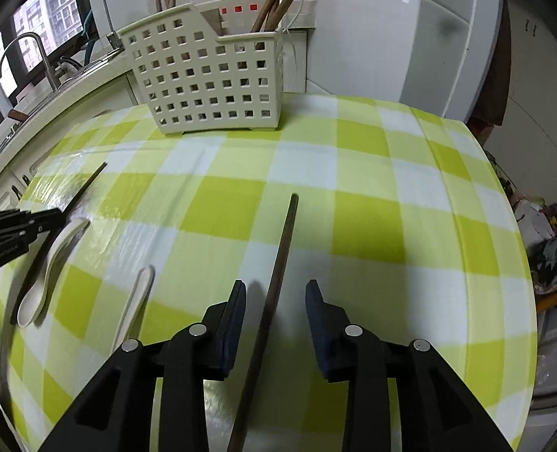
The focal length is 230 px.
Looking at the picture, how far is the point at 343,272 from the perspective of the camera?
5.55 inches

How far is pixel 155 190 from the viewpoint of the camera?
18.7cm

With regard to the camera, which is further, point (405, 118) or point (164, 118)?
point (405, 118)

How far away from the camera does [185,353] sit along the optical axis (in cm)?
6.3

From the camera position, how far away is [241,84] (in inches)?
7.00

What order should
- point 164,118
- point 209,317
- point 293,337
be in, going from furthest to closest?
point 164,118, point 293,337, point 209,317

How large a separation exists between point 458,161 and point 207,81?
288 millimetres

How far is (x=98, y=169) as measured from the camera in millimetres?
217

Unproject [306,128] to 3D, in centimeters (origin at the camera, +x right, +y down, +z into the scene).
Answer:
(3.0, -10.4, 22.6)

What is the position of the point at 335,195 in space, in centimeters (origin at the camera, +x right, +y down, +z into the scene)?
(4.5, -2.5, 17.5)

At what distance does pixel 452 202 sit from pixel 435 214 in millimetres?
33

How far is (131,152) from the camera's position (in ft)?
0.741

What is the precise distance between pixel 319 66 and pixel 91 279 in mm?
622

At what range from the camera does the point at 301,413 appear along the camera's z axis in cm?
9.5

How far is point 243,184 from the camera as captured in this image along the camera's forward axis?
18.4cm

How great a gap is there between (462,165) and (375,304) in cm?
21.4

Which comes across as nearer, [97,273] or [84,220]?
[97,273]
